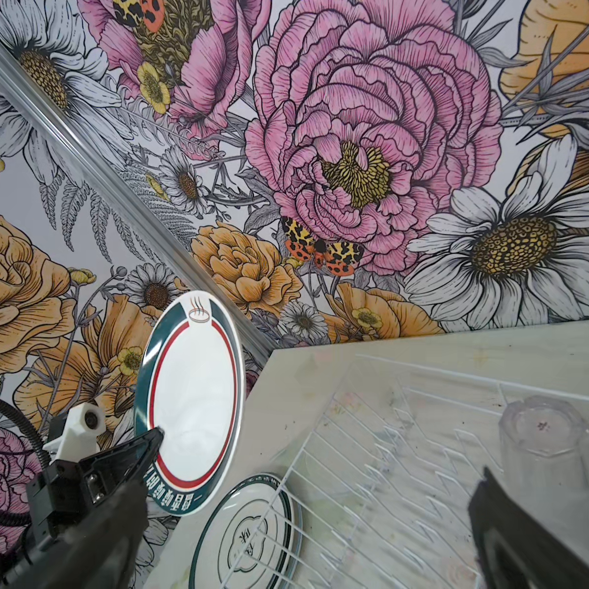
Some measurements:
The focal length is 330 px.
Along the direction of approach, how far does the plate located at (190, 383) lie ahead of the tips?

around 19.0 centimetres

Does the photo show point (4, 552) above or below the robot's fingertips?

below

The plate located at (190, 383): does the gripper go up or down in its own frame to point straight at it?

down

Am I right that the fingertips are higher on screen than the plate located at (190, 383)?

no

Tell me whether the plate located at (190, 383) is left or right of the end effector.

left

